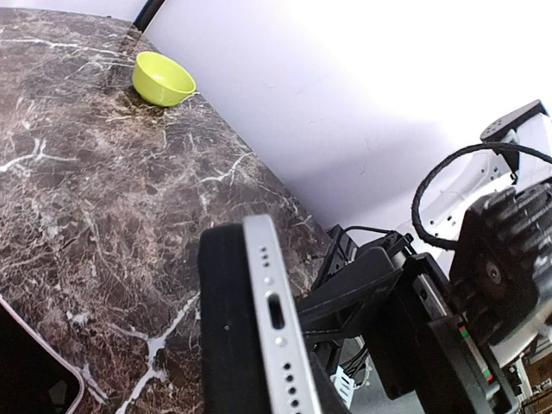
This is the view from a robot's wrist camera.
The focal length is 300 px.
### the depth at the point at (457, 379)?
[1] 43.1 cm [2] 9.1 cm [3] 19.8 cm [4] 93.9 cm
[2] 9.1 cm

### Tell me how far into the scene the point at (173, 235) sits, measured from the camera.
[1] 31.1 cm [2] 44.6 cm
[1] 31.1 cm

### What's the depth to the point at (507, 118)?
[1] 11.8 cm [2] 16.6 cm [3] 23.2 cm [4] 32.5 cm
[4] 32.5 cm

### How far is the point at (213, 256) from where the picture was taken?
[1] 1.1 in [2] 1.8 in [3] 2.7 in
[3] 2.7 in

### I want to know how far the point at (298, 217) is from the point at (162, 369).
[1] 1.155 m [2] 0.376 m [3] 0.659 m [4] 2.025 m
[2] 0.376 m

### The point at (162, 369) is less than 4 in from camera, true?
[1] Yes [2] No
[2] No

